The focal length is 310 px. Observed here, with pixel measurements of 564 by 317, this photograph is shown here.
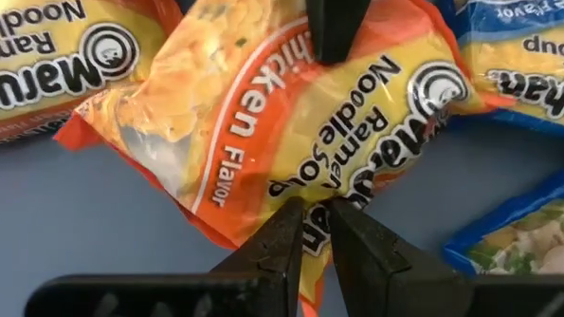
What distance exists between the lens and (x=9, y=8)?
123 millimetres

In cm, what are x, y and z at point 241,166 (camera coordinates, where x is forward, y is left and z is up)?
(9.9, 1.3, -0.3)

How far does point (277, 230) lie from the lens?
0.256ft

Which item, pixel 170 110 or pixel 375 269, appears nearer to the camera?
pixel 375 269

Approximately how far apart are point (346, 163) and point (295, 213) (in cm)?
2.5

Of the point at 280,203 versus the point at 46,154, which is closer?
the point at 280,203

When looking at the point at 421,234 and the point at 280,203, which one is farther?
the point at 421,234

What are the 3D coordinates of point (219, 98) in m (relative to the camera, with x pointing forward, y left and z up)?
(0.098, 0.020, 0.019)

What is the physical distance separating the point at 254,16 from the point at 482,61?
0.099 metres

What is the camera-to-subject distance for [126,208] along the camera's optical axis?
0.470 ft

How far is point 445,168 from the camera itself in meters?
0.146

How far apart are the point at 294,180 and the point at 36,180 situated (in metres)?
0.130

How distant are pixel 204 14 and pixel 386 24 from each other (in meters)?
0.061

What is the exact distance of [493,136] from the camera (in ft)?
0.488

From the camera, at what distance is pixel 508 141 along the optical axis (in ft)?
0.486

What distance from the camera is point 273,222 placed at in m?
0.083

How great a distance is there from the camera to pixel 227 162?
0.325 ft

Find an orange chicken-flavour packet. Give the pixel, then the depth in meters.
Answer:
[295,125], 0.098 meters
